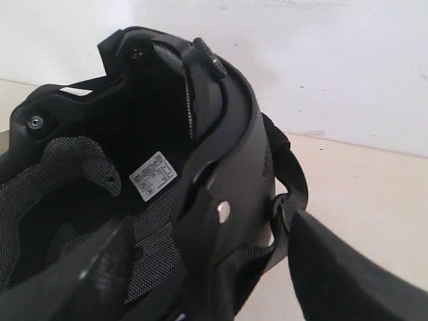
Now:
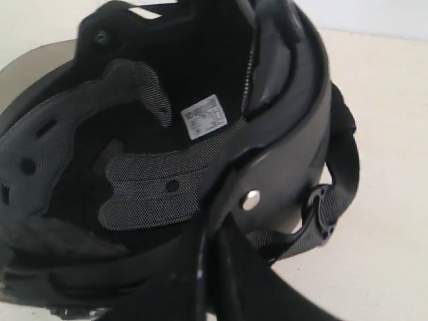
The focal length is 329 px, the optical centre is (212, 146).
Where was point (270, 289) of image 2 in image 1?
on the gripper
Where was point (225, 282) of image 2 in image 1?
on the gripper
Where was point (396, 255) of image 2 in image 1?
out of view
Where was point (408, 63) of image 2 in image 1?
out of view
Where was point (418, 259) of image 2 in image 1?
out of view
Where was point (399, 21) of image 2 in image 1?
out of view
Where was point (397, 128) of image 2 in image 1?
out of view
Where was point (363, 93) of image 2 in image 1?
out of view
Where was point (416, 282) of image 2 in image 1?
out of view
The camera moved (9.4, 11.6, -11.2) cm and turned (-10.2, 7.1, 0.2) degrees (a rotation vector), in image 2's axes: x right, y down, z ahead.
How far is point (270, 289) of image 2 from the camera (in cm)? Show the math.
Match in image 1: it moves with the camera, so can't triangulate
Depth ≈ 7.0 cm
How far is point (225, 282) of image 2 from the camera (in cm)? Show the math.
Match in image 1: it moves with the camera, so can't triangulate
Depth ≈ 7.4 cm
